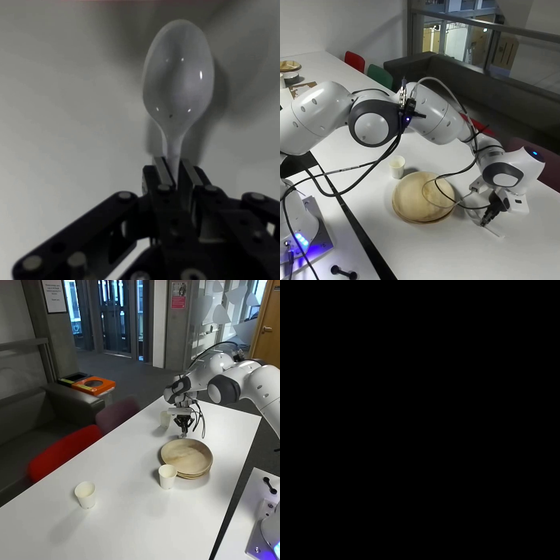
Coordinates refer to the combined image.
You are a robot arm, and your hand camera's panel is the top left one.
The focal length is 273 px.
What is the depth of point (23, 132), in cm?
19.2
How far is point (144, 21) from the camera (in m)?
0.157
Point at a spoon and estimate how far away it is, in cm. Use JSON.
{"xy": [179, 76], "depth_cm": 15.3}
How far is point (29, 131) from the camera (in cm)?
19.1
